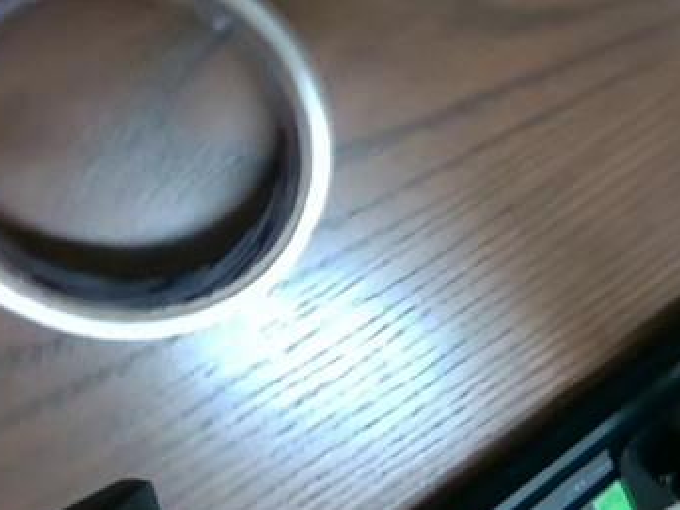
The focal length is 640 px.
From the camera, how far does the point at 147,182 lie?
0.603 ft

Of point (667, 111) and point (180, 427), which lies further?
point (667, 111)

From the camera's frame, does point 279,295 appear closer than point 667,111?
Yes

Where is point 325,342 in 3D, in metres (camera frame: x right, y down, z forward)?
(-0.004, 0.029, 0.214)

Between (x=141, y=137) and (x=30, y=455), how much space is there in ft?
0.315

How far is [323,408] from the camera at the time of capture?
221 mm

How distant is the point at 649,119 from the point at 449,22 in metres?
0.091

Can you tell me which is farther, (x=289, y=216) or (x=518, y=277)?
(x=518, y=277)

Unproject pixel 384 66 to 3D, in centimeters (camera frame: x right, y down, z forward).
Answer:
(1.4, -5.6, 19.5)

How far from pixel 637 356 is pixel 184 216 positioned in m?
0.191

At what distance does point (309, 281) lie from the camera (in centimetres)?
20.6

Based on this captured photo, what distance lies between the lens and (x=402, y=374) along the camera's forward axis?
0.744ft

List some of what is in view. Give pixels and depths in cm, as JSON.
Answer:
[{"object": "white tape roll", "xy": [111, 133], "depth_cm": 17.8}]

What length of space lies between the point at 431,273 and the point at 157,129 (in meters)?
0.096

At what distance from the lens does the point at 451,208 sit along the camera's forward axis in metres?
0.215

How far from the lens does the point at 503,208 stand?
0.726 ft

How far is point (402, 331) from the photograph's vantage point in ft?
0.728

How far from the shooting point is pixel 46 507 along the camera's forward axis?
20.1 cm
